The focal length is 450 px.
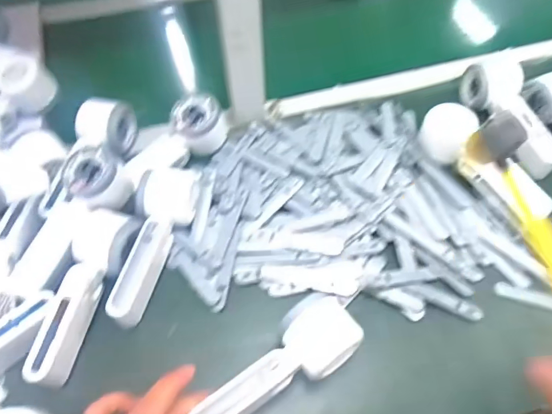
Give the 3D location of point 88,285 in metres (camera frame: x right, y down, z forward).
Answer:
(-0.174, 0.073, 0.414)

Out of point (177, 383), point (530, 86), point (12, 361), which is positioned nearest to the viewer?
point (177, 383)

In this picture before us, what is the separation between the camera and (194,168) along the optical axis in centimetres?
52.1

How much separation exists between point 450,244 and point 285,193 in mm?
183

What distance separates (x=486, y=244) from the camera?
0.472 m

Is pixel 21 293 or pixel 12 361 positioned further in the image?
pixel 21 293

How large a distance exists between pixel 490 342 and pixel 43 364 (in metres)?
0.401

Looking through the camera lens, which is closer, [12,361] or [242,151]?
[12,361]

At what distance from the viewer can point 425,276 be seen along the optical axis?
45.2 cm

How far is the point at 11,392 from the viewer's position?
351mm

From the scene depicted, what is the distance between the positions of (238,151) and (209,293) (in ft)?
0.616

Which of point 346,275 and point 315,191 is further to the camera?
point 315,191

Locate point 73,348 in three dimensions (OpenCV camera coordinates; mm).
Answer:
(-180, 126, 394)

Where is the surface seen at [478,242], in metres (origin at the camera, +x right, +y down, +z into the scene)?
(0.212, 0.038, 0.475)

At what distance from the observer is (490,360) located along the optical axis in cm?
41.6

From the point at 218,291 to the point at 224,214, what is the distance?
0.282ft

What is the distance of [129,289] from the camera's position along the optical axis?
41.7cm

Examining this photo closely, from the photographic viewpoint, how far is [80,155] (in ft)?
1.503

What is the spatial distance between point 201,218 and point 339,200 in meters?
0.154

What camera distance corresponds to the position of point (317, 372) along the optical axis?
0.377 metres

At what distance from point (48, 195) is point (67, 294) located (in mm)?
123

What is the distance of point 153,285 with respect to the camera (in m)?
0.453

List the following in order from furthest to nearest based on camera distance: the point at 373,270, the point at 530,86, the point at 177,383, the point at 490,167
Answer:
the point at 530,86
the point at 490,167
the point at 373,270
the point at 177,383
